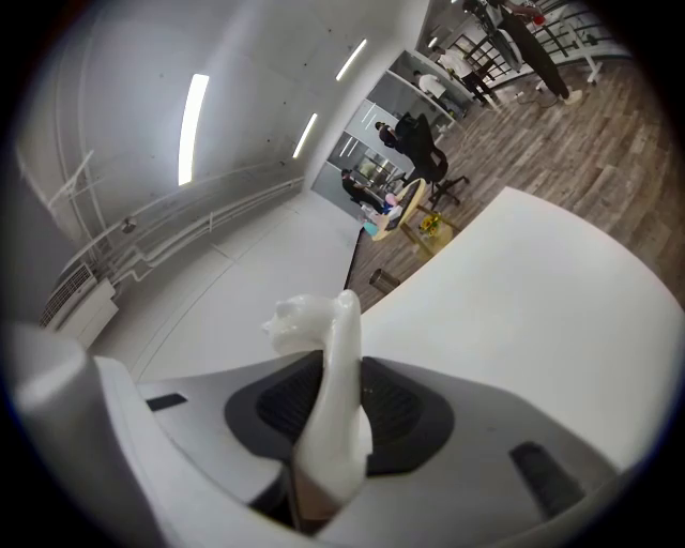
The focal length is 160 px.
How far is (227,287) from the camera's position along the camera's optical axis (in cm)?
219.8

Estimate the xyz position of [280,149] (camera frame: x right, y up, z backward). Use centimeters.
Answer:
(-182.1, 369.9, -398.3)

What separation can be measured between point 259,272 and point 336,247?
7.191ft

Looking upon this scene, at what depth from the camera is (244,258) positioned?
8.704 feet

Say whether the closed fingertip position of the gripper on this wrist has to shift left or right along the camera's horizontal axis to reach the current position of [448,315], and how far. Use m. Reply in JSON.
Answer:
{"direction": "right", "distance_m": 0.228}

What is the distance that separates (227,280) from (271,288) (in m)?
0.731

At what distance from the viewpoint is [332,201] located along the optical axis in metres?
5.250

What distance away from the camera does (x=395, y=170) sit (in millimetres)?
4223

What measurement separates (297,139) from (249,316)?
5.181 meters

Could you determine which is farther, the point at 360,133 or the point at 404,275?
the point at 360,133

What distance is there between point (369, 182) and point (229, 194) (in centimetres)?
394.9

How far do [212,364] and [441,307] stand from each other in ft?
7.977

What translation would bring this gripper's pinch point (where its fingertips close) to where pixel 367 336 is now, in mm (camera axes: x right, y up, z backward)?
(93, -159, -396)

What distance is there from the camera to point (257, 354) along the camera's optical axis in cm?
189.4

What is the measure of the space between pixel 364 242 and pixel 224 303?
362.2cm

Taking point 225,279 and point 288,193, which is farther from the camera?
point 288,193

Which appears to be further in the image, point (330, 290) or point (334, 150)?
point (334, 150)

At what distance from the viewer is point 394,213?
0.970m

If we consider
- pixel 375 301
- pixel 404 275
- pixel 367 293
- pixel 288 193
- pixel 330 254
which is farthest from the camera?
pixel 288 193

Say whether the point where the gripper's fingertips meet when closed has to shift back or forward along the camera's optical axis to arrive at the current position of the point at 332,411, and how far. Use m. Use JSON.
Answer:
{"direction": "back", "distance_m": 0.033}

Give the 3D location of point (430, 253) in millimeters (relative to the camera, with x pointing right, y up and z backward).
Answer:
(683, 144, -1132)

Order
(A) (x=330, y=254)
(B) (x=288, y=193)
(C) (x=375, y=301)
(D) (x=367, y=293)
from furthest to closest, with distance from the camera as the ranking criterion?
(B) (x=288, y=193)
(A) (x=330, y=254)
(D) (x=367, y=293)
(C) (x=375, y=301)

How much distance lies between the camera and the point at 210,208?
100.19 inches

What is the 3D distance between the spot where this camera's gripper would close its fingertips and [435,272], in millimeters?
383

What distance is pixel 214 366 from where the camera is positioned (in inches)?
59.54

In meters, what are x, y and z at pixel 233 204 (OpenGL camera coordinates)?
(-1.937, 1.208, -2.457)

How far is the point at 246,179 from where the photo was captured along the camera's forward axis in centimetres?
346.2
